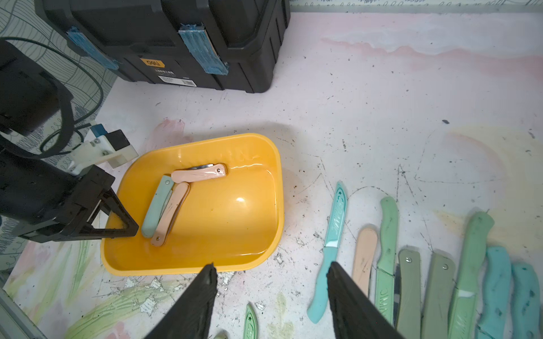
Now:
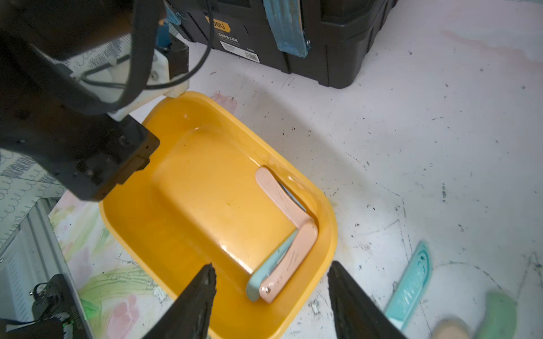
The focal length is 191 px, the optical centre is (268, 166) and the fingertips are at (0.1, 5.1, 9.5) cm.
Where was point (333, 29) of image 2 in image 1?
[238, 51]
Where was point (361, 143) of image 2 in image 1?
[286, 127]
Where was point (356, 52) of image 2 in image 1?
[261, 63]
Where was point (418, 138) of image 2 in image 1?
[322, 114]
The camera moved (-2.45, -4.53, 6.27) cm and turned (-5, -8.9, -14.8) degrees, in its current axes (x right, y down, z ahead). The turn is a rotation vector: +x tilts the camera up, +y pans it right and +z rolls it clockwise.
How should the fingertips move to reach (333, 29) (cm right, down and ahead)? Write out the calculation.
Same point in image 1: (238, 51)
Lens distortion: small, but non-square pixels can throw off triangulation
Depth ≈ 18.3 cm
Right of the camera ≈ 6.3 cm
Down from the camera ≈ -12.3 cm
From the fingertips = (right, down, depth) - fingertips = (6.3, -12.3, 18.3) - (0.1, 5.1, 9.5) = (6.2, -17.4, 8.8) cm
Between the fingers? no
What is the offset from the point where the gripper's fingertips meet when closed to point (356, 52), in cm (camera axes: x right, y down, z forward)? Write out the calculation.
Same point in image 1: (261, 63)
Lens distortion: small, but non-square pixels can throw off triangulation
Depth ≈ 22.0 cm
Right of the camera ≈ 10.1 cm
Down from the camera ≈ -12.3 cm
From the fingertips = (right, down, depth) - fingertips = (10.1, -12.3, 22.0) - (0.1, 5.1, 9.5) = (10.0, -17.4, 12.5) cm
Between the fingers? no
